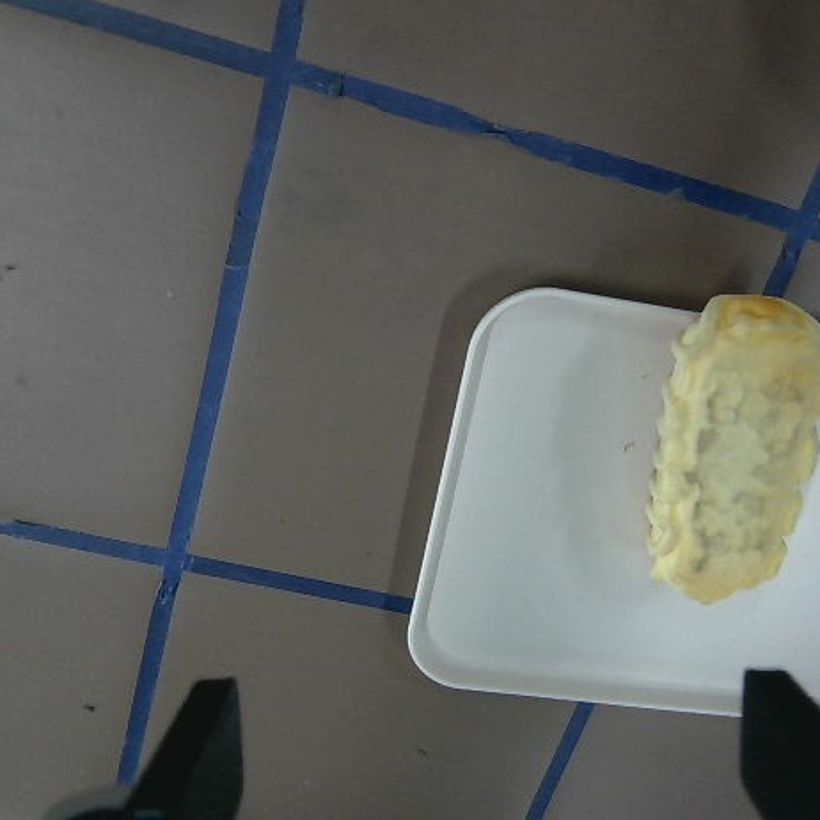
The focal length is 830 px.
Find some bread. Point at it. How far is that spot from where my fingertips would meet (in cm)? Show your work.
Where the fingertips would meet: pixel (484, 691), depth ≈ 16.0 cm
Bread: pixel (746, 393), depth ≈ 33.9 cm
Forward = object depth - fingertip depth = 33.9 - 16.0 = 17.9 cm
Right of the fingertips ≈ 12.1 cm
Down from the fingertips ≈ -5.8 cm
Distance = √(forward² + right² + down²) = √(17.9² + 12.1² + (-5.8)²) = 22.4 cm
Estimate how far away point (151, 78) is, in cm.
32.7
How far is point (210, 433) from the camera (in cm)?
38.4
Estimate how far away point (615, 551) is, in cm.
42.0
